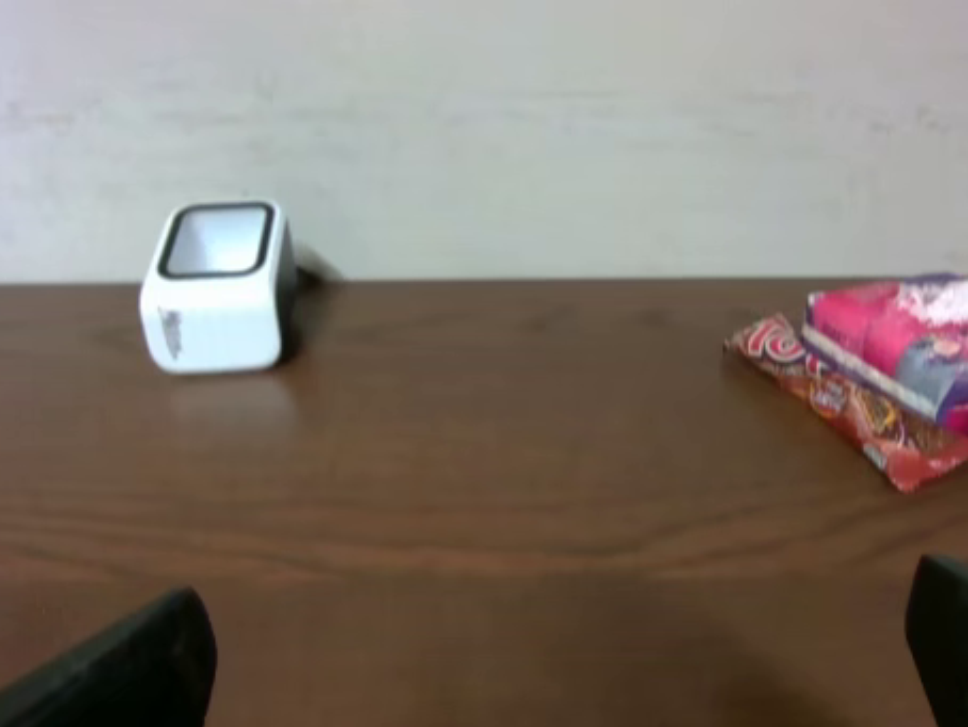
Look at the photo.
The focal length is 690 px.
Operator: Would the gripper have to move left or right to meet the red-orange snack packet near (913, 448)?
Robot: right
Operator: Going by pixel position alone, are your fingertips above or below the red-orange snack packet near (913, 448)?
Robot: below
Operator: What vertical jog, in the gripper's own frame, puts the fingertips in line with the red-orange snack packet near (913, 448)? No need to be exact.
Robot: down 12 cm
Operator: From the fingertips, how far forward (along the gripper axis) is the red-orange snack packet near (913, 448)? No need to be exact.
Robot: 25 cm
